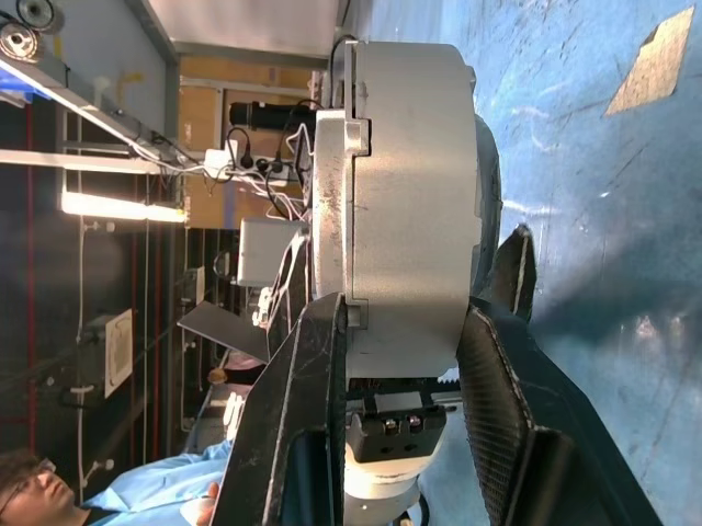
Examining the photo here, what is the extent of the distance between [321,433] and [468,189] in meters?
0.053

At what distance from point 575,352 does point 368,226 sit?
0.099 meters

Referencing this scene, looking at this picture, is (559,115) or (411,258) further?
(559,115)

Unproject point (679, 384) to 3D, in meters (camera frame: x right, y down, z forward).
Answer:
(0.082, 0.029, 0.105)

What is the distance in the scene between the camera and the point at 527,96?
0.607 feet

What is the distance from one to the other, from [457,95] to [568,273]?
0.088 meters

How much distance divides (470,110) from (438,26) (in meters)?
0.271

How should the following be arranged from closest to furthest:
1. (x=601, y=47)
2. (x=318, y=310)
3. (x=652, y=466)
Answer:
(x=318, y=310) → (x=652, y=466) → (x=601, y=47)

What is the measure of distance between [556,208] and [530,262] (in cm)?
3.9

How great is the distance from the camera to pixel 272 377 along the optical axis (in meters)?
0.070

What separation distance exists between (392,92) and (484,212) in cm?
3.2

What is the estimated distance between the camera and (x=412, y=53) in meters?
0.095

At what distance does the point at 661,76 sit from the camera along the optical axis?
11.8cm

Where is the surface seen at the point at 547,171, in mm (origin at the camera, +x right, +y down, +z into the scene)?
(77, -36, 165)

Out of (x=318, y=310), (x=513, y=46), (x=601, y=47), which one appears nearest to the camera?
(x=318, y=310)

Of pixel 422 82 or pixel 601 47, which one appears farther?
pixel 601 47

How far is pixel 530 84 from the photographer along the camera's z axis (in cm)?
18.4

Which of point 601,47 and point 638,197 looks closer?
point 638,197

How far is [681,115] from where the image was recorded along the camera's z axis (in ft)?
0.365

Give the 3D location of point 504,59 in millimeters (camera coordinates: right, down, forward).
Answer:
(77, -101, 209)

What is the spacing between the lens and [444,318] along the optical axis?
88 millimetres

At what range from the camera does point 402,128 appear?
87mm

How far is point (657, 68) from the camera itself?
0.393 ft
